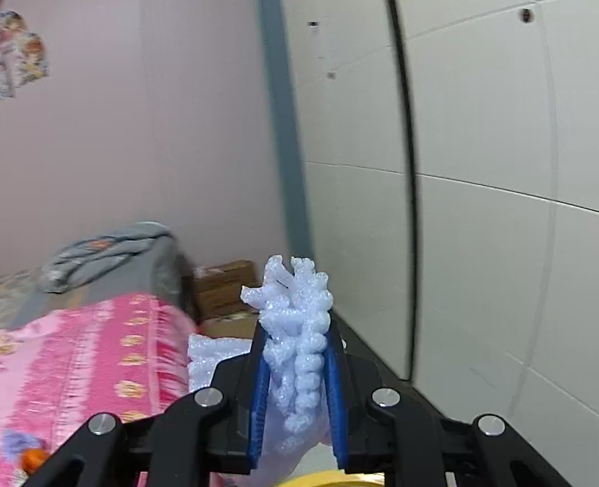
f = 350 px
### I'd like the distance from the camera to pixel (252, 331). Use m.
Roughly 1.612 meters.

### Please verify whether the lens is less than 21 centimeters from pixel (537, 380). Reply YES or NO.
NO

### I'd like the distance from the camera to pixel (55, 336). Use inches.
Estimated at 28.0 inches.

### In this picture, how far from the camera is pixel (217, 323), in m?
The depth is 1.595 meters.

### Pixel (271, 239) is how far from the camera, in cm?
Its depth is about 194.7 centimeters.

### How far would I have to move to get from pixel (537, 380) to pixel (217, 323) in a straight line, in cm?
Looks like 138.1 centimeters.

